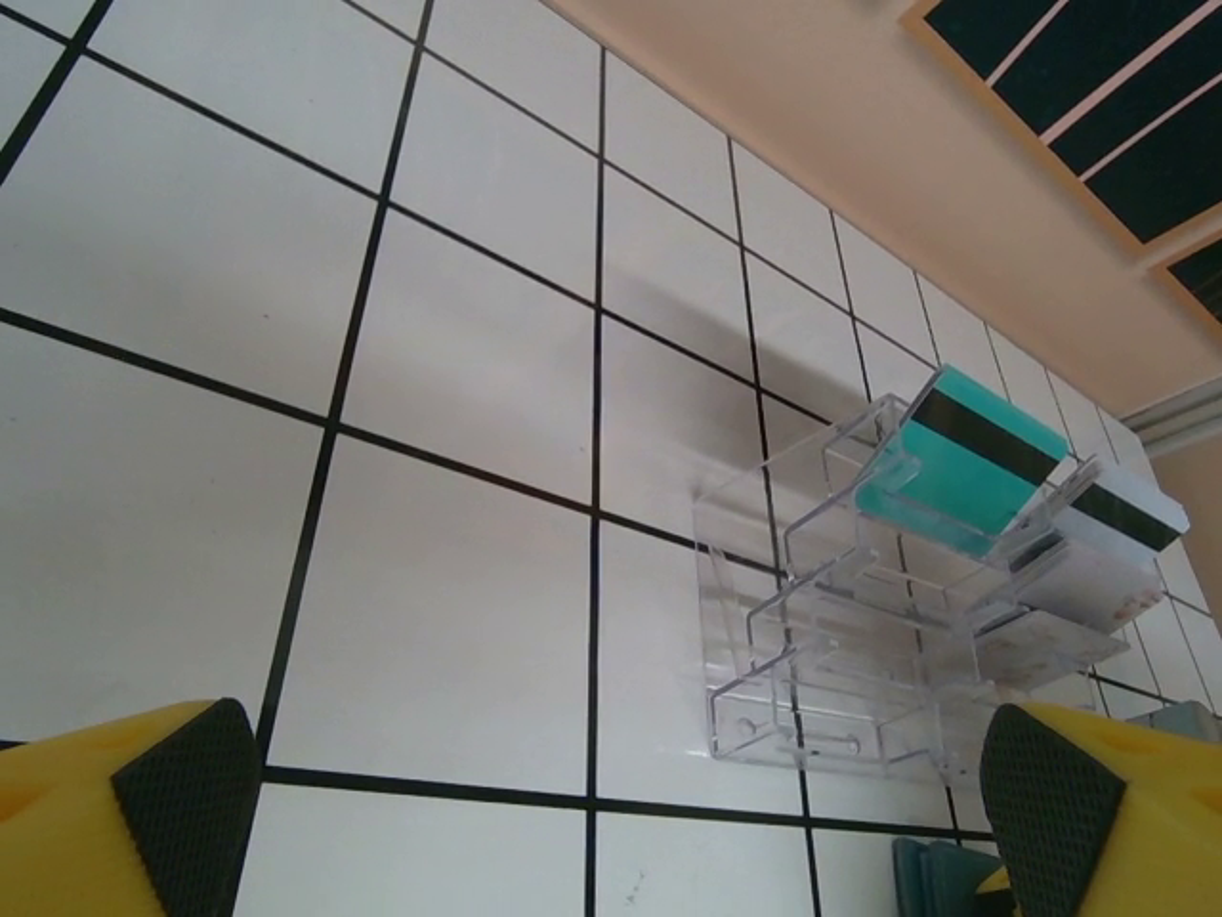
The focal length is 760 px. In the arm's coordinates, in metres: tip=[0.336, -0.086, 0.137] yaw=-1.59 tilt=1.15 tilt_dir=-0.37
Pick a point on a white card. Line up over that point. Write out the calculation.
White card: pixel (1117, 545)
Spot straight below the gripper: (289, 833)
Offset right in the picture ~ 0.290 m
Offset up in the picture ~ 0.122 m
Picture right, in the arm's axes = (cos(yaw), sin(yaw)) = (cos(-1.59), sin(-1.59)) = (-0.019, -1.000)
Picture up, in the arm's axes = (-sin(yaw), cos(yaw)) = (1.000, -0.019)
Move = offset right * picture right + offset up * picture up = 0.290 * (-0.019, -1.000) + 0.122 * (1.000, -0.019) = (0.116, -0.292) m
Target = tip + move = (0.336, -0.086) + (0.116, -0.292) = (0.452, -0.378) m
Distance to move = sqrt(0.116**2 + (-0.292)**2) = 0.314 m
Lined up to begin with (within 0.02 m)? 0.314 >= 0.02, so no
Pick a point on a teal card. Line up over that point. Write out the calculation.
Teal card: pixel (955, 469)
Spot straight below the gripper: (289, 833)
Offset right in the picture ~ 0.177 m
Offset up in the picture ~ 0.121 m
Picture right, in the arm's axes = (cos(yaw), sin(yaw)) = (cos(-1.59), sin(-1.59)) = (-0.019, -1.000)
Picture up, in the arm's axes = (-sin(yaw), cos(yaw)) = (1.000, -0.019)
Move = offset right * picture right + offset up * picture up = 0.177 * (-0.019, -1.000) + 0.121 * (1.000, -0.019) = (0.118, -0.179) m
Target = tip + move = (0.336, -0.086) + (0.118, -0.179) = (0.454, -0.265) m
Distance to move = sqrt(0.118**2 + (-0.179)**2) = 0.214 m
Lined up to begin with (within 0.02 m)? 0.214 >= 0.02, so no
